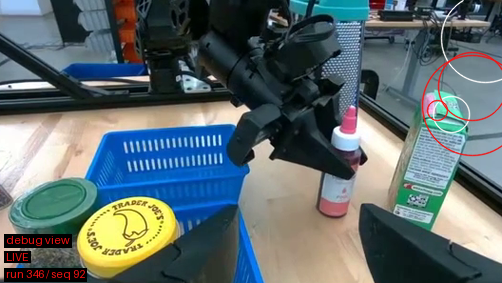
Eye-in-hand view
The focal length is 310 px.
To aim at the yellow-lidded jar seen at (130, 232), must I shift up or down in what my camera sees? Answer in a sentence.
Go down to aim at the yellow-lidded jar seen at (130, 232).
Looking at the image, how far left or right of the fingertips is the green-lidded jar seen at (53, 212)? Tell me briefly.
About 13.0 centimeters left, I think.
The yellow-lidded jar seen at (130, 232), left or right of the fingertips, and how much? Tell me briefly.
Looks like 8.2 centimeters left.
